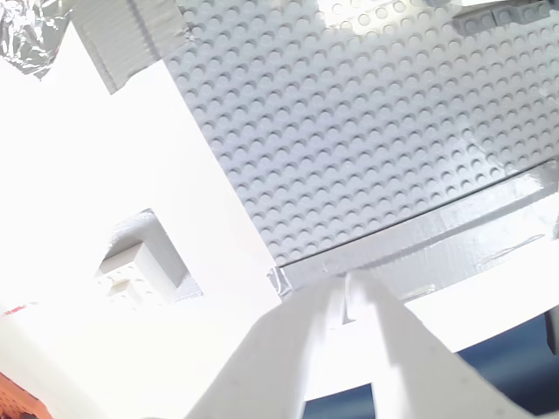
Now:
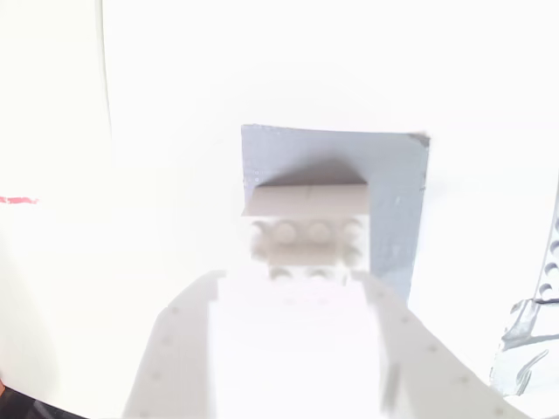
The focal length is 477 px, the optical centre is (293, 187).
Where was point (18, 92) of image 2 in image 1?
out of view
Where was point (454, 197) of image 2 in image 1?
[166, 219]
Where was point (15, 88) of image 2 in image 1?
out of view
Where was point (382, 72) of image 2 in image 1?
[98, 177]
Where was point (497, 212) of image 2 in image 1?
[193, 216]
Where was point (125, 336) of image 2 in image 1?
[86, 351]
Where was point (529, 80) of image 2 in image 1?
[164, 140]
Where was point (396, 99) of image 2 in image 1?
[110, 186]
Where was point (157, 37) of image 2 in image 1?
[16, 201]
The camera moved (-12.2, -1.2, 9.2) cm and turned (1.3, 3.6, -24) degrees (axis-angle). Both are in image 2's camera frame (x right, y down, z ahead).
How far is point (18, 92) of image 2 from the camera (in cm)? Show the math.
In image 1: out of view, so can't triangulate
Estimated depth ~ 13.4 cm
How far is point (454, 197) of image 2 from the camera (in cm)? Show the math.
In image 1: (166, 219)
Lens distortion: too large to triangulate
Estimated depth ~ 12.7 cm
